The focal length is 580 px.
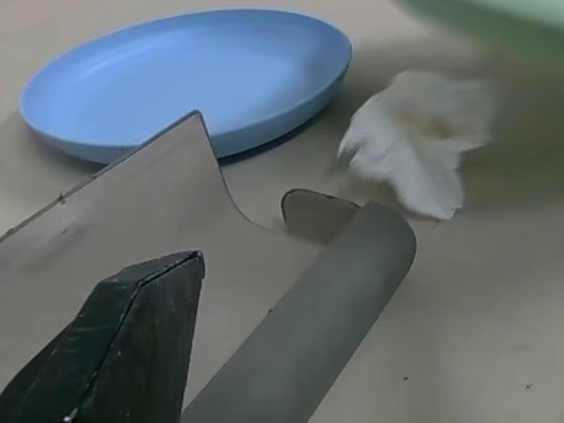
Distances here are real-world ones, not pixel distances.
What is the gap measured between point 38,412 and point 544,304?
172 millimetres

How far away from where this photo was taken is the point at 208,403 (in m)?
0.137

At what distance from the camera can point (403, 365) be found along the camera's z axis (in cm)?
17.6

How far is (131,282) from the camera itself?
0.269ft

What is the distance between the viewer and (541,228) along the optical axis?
21.8 centimetres

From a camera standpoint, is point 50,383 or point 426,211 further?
point 426,211

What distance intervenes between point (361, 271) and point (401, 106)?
0.113 metres

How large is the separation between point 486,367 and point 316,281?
0.059 metres

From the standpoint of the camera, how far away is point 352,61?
36.8 centimetres

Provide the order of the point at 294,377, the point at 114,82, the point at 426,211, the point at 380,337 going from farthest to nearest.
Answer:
the point at 114,82, the point at 426,211, the point at 380,337, the point at 294,377

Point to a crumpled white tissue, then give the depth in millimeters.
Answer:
(417, 141), 250 millimeters

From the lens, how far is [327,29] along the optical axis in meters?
0.375

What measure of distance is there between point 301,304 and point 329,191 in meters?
0.098

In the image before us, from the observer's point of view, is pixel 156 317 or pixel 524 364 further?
pixel 524 364

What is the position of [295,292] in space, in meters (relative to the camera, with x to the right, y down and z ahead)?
(0.004, 0.024, 0.167)

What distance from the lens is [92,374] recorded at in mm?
65

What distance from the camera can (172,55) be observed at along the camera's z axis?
1.310ft

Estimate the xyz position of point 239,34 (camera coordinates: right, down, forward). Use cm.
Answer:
(-3.0, -12.9, 41.9)
